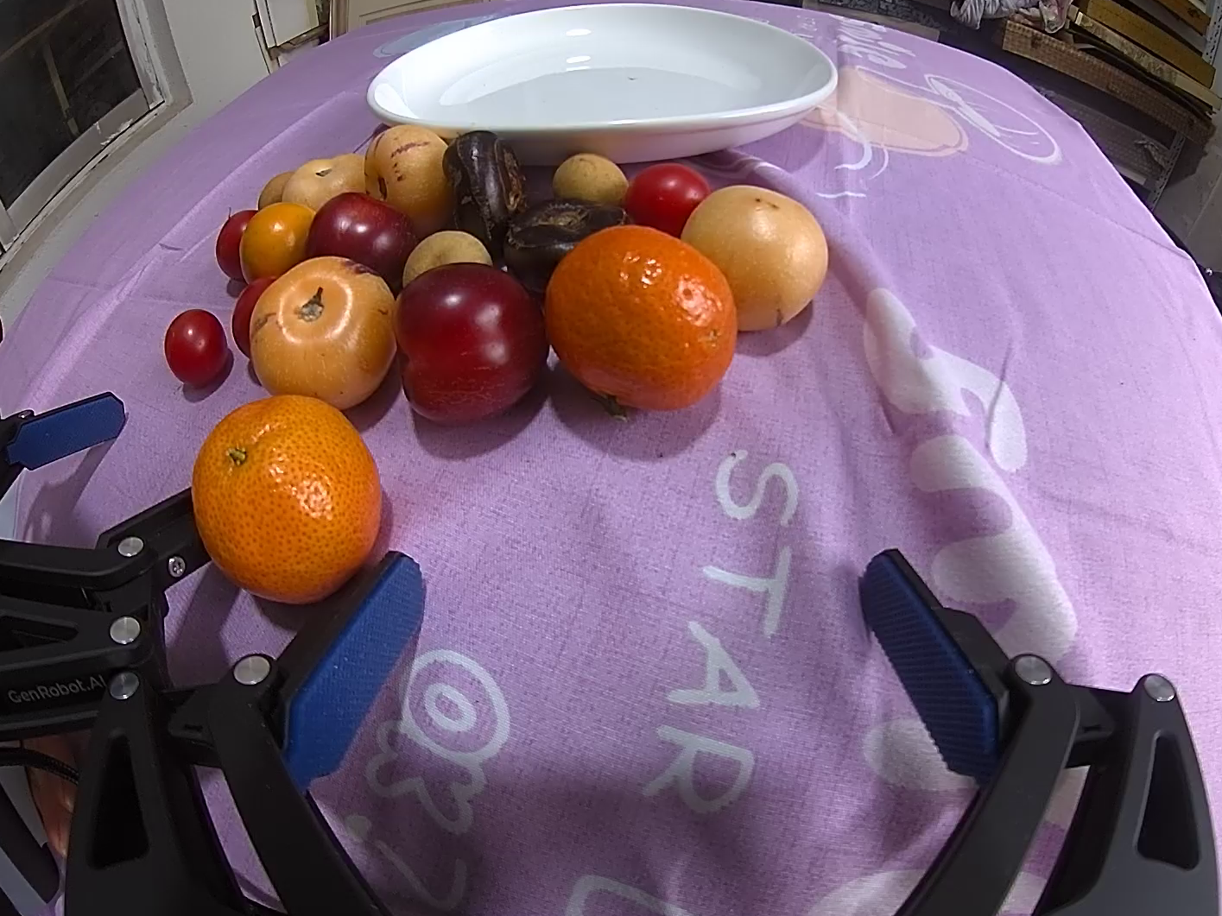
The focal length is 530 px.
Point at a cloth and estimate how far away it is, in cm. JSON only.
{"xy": [642, 740], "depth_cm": 9.4}
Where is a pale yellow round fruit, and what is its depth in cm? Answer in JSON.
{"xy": [762, 237], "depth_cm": 14.1}
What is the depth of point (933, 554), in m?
0.115
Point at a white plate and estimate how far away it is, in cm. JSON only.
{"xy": [628, 81], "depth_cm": 27.2}
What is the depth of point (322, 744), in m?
0.059
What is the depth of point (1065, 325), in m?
0.169
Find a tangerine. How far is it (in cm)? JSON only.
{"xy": [637, 307], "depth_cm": 11.0}
